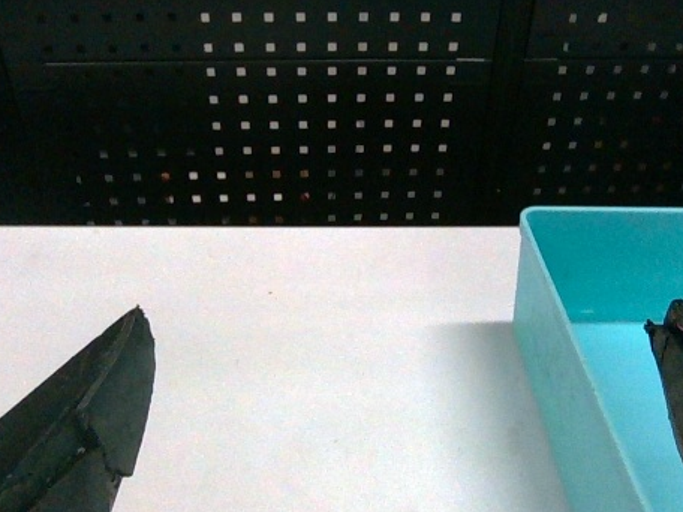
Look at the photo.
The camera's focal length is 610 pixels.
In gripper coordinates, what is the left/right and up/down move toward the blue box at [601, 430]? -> 10.2 centimetres to the right and 15.8 centimetres down.
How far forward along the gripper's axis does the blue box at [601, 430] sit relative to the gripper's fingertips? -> Approx. 10.4 centimetres.
